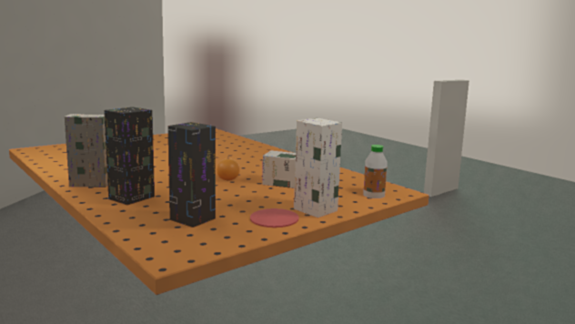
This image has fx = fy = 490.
Q1. What's nearer the camera in this picture, the box near (x=192, y=173) or point (x=431, y=288)?
A1. the box near (x=192, y=173)

Q2. Looking at this photo, what's the depth of the coaster near (x=274, y=217)?
A2. around 104.6 cm

Q3. Which has the larger distance to the camera, point (x=164, y=259) or point (x=297, y=159)?
A3. point (x=297, y=159)

Q4. Find the depth of point (x=257, y=157).
A4. around 157.1 cm

Q5. Point (x=331, y=179) — depth?
A5. around 106.8 cm

